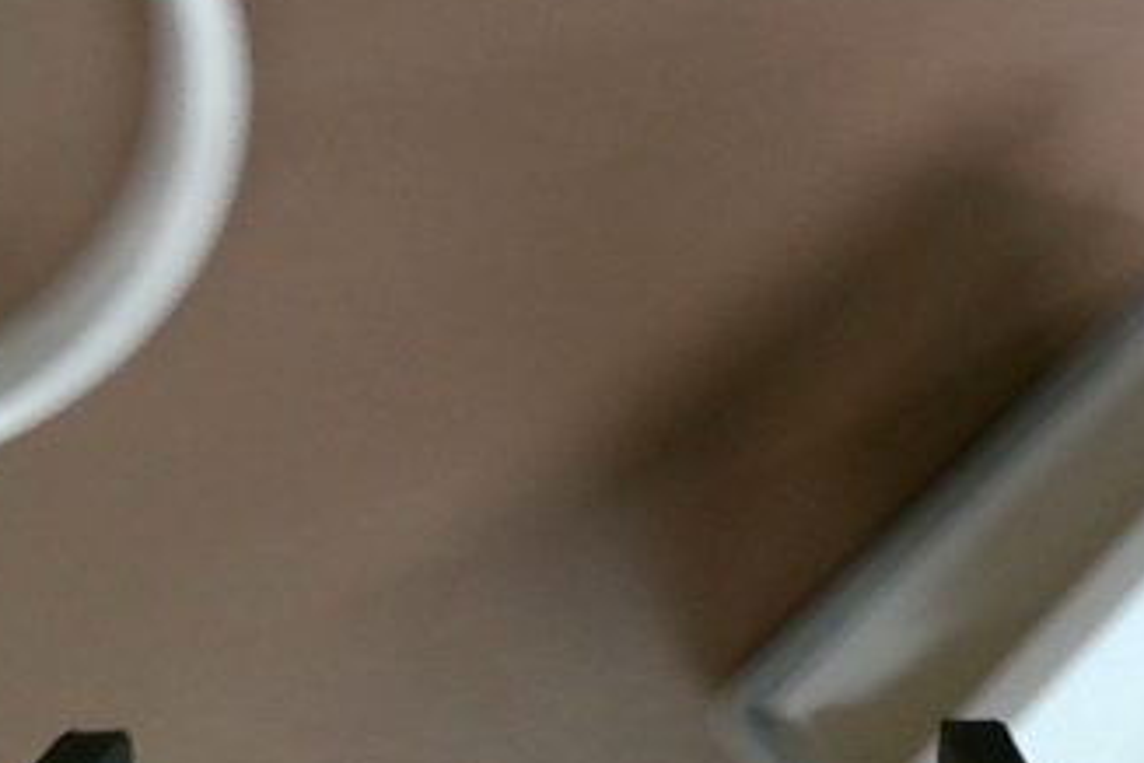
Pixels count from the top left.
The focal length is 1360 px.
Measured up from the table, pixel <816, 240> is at 0.0 cm.
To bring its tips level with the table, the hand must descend 18.4 cm.
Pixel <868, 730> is 3.7 cm above the table.
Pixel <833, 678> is 2.4 cm above the table.
